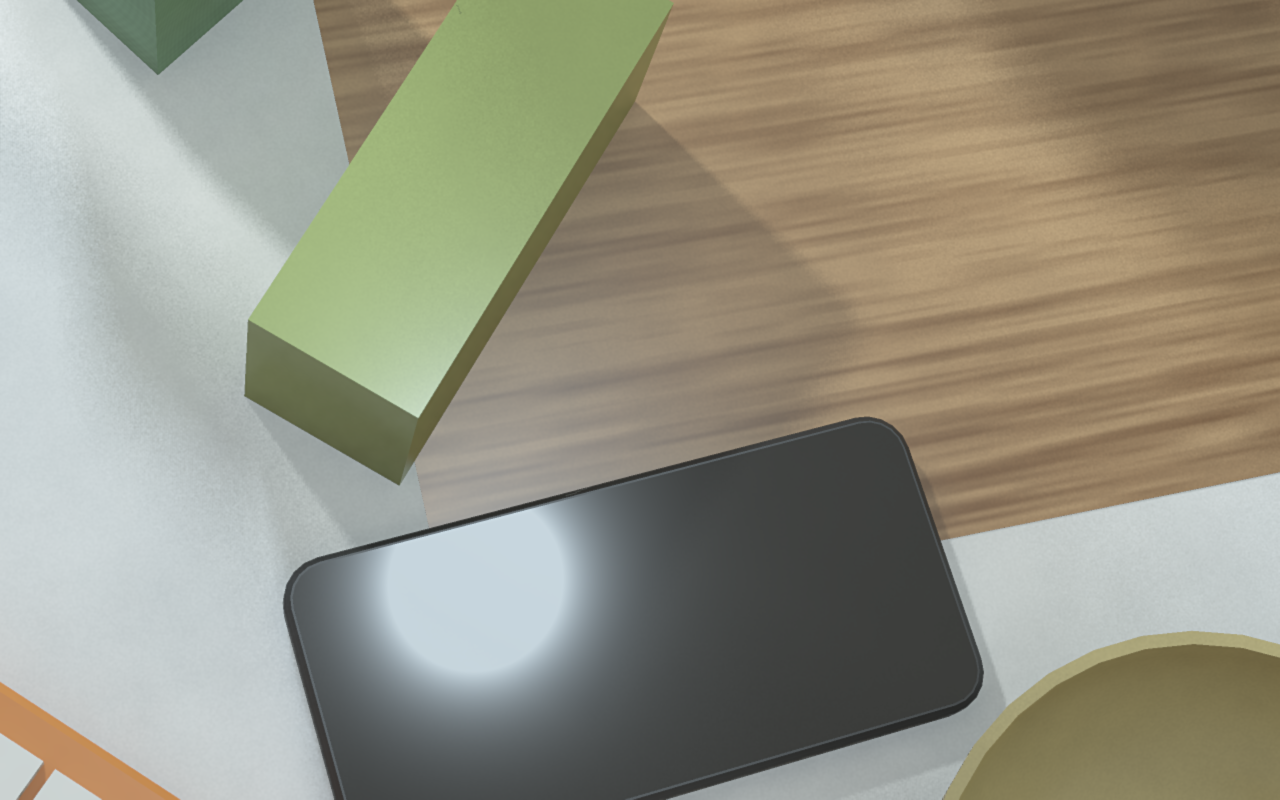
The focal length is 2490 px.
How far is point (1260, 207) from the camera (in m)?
0.633
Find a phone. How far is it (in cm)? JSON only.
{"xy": [640, 630], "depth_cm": 56.5}
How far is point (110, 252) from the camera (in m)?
0.580
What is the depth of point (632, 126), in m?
0.611
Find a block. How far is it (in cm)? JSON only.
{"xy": [444, 219], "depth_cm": 53.7}
